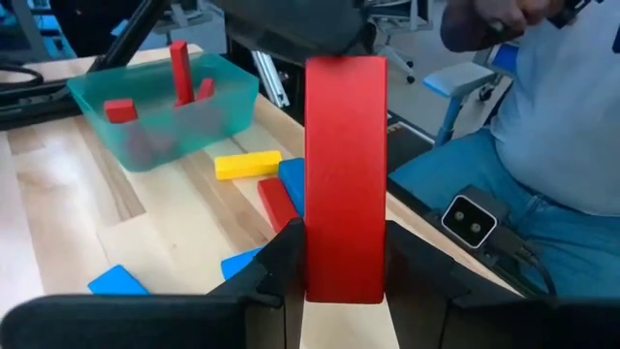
How far do you reckon the point at (29, 149) is from the red block at (345, 174)? (Unit: inches) Digits only. 16.2
Say the depth of the point at (48, 172). (Unit: inches) Digits only. 12.8
Which is nearer in depth, the point at (29, 149) or the red block at (345, 174)? red block at (345, 174)
Given the point at (371, 119) and the point at (50, 112), return the one closer to the camera. point at (371, 119)
In this picture, how far from the camera is the point at (433, 115)? (Unit: inches) Digits only. 83.7
Between the point at (306, 323) and the point at (328, 56), which is further from where the shot was taken? point at (306, 323)
